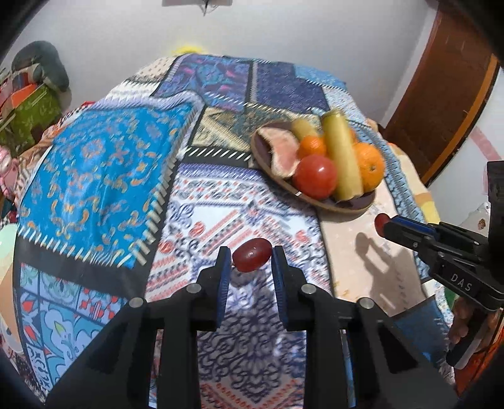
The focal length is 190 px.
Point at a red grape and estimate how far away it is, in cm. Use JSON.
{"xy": [252, 254], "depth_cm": 12.0}
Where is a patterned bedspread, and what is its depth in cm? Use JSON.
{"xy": [146, 179], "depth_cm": 18.8}
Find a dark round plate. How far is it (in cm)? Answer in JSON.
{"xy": [260, 148], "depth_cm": 23.3}
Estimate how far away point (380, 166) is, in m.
0.209
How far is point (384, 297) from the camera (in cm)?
15.8
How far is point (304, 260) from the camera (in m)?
0.177
